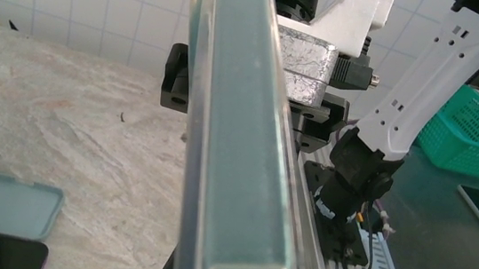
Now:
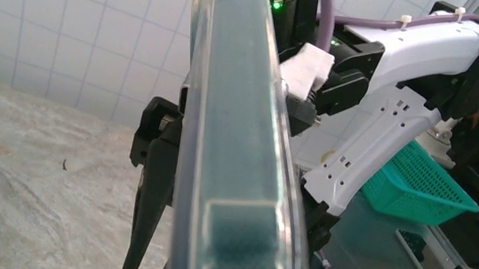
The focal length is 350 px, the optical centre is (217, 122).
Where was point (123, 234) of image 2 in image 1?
[181, 181]
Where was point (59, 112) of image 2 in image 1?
[114, 69]
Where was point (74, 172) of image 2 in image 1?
[131, 124]
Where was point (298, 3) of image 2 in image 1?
moved
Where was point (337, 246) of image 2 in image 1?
[395, 198]
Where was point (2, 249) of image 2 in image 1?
[73, 190]
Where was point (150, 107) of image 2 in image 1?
moved
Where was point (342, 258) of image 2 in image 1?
[400, 211]
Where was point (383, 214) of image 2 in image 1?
[443, 170]
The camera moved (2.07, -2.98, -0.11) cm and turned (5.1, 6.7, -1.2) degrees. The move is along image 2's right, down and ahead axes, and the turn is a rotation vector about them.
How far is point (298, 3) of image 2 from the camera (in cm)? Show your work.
Match in image 1: it moved, so can't triangulate
Depth ≈ 23.2 cm
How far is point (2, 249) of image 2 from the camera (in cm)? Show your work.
Match in image 1: (73, 190)
Lens distortion: small
With the camera's turn undone = (73, 190) rotated by (-5.1, -6.7, 1.2) degrees = (17, 224)
Disparity in y = 224 − 249 = -25 px
Pixels from centre = 224 − 122 = 102 px
Depth = (focal length × move down − pixels from centre × move ahead) / disparity = (350 × (-2.98) − 102 × (-0.11)) / (-25) = (-1043 − (-11.22)) / (-25) = -1031.78 / (-25) = 41.3 cm
